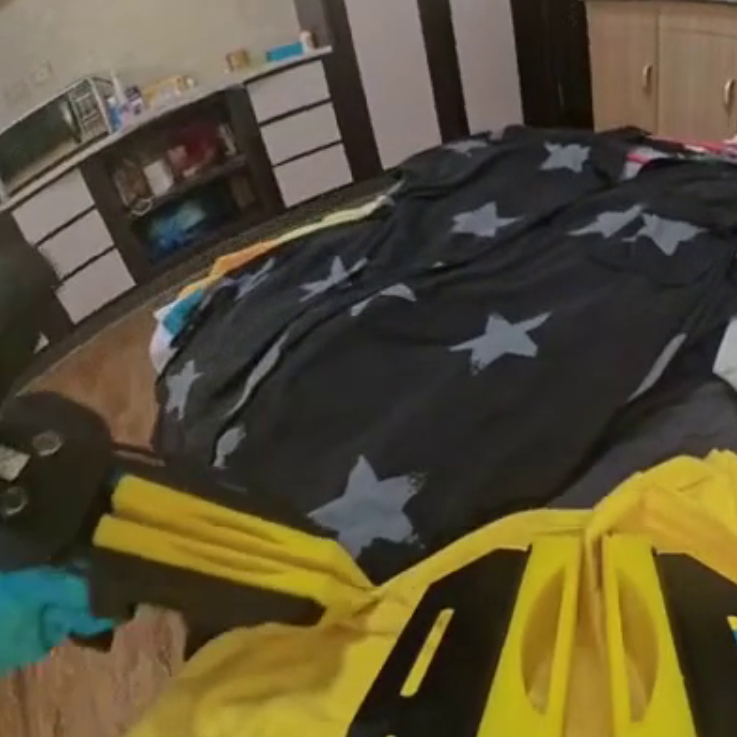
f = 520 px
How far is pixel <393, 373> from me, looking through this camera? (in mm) approximately 396mm
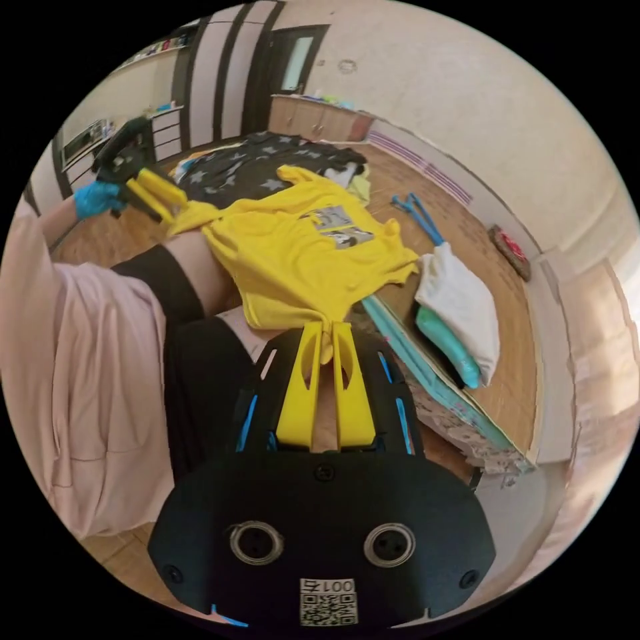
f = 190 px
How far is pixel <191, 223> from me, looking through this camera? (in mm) approximately 288mm
